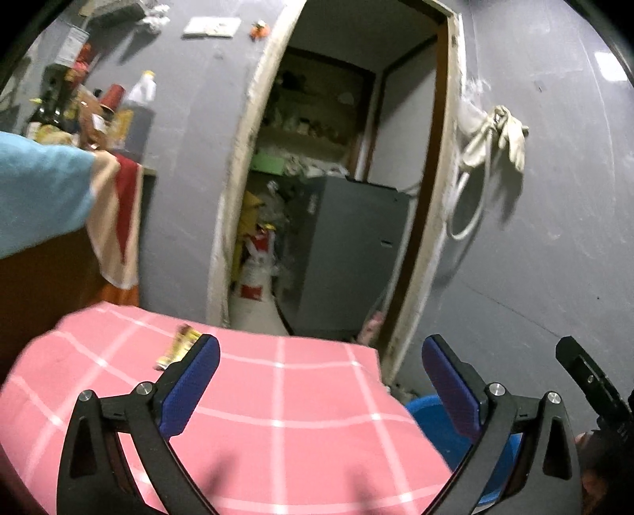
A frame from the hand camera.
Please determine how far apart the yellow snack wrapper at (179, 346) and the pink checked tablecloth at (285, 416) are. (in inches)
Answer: 5.9 in.
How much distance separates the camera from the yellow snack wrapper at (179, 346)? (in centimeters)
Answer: 25.0 cm.
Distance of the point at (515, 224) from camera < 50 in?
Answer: Yes.
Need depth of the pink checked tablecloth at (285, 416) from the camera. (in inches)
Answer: 8.8 in.
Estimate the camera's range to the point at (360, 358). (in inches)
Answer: 13.7 in.
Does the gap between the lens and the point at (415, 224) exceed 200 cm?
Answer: No.
